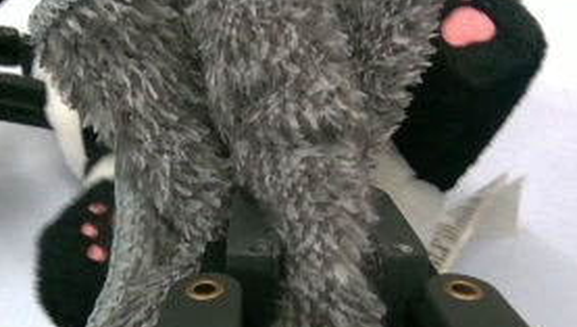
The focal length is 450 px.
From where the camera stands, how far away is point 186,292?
0.069 m

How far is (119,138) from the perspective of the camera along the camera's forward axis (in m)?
0.097

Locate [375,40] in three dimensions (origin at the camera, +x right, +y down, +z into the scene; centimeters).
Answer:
(2.1, -2.9, 11.2)

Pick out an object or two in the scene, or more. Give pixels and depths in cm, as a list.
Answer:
- grey fuzzy cloth [246,107]: 9.2 cm

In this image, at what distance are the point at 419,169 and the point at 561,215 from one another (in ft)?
0.318

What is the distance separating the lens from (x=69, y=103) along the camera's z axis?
98 millimetres

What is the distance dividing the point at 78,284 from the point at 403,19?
0.121 meters

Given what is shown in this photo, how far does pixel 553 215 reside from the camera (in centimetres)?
19.8

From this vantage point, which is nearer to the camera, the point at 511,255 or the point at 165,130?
the point at 165,130

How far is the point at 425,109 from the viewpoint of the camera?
131 mm

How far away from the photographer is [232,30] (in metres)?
0.092

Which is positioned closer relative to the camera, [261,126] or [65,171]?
[261,126]

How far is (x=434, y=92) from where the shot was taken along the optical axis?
4.70 inches

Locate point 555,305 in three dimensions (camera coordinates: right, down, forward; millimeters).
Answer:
(105, 56, 179)

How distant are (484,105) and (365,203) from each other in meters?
0.068

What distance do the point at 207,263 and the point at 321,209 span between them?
0.025 m

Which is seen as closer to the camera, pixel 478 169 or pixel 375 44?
pixel 375 44

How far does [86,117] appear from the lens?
0.098 meters
